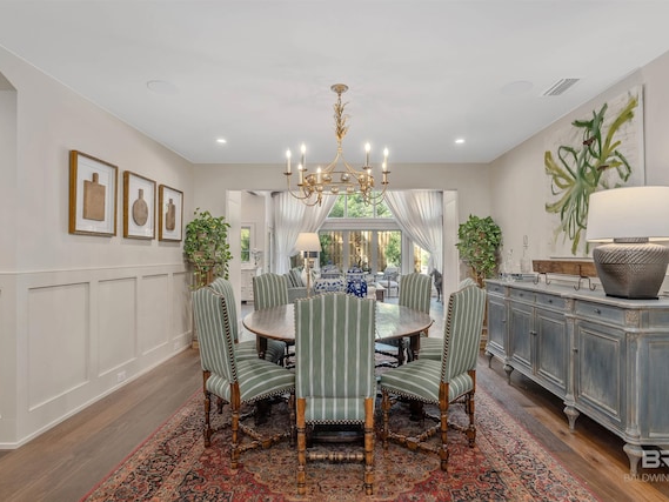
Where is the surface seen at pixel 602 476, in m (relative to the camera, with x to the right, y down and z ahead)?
(1.52, 1.28, 2.14)

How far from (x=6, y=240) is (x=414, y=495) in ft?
9.67

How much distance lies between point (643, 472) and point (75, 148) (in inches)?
177

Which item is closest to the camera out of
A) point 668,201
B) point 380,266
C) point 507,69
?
point 668,201

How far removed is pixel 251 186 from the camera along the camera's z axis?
5.44 m

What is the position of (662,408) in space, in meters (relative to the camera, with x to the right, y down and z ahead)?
(1.84, 0.88, 2.11)

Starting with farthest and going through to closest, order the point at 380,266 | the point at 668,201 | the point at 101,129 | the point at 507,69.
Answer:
the point at 380,266
the point at 101,129
the point at 507,69
the point at 668,201

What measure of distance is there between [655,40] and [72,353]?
15.0ft

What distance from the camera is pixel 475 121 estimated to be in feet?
12.1

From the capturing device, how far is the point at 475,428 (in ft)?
8.76

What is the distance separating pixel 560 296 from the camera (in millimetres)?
2781

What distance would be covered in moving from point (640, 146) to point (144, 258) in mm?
4459

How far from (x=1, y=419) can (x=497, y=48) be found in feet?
13.0

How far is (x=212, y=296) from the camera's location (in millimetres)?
2307

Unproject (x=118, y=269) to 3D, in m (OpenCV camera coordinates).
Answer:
(-2.00, 0.18, 3.63)

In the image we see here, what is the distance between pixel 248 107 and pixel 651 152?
307 centimetres

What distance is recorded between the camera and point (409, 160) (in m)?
5.17

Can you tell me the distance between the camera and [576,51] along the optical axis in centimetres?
242

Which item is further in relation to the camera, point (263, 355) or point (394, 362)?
point (394, 362)

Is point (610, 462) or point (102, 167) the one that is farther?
point (102, 167)

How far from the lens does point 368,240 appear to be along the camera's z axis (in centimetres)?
1003

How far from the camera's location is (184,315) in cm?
507
